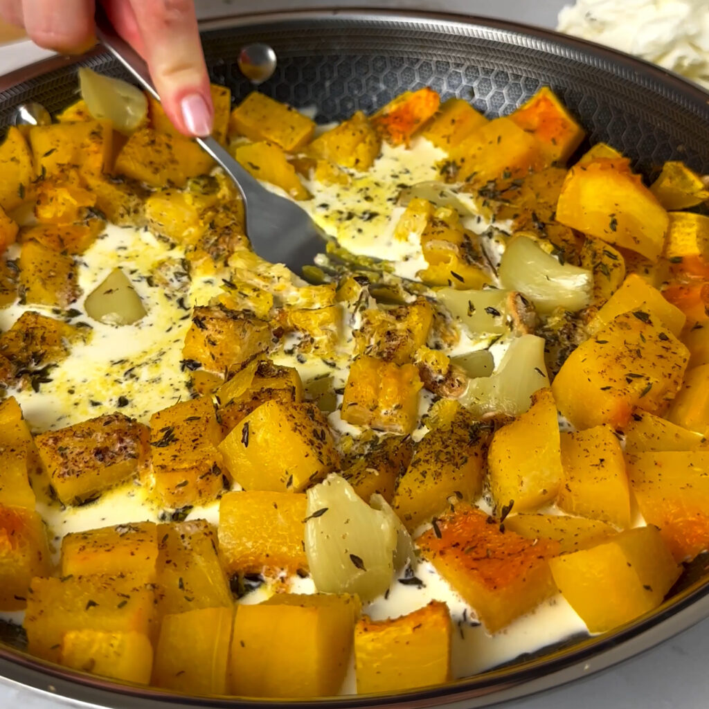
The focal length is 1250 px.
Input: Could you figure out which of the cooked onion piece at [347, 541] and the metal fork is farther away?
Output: the metal fork
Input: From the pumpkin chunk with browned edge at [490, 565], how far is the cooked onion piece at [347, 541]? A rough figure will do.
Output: 4 cm
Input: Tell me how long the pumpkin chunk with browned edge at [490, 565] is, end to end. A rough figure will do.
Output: 4 cm
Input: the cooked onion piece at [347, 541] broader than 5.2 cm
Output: nope
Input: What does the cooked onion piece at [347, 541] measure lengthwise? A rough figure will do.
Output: 4 cm
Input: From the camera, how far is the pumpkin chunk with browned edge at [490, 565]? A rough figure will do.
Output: 33 cm
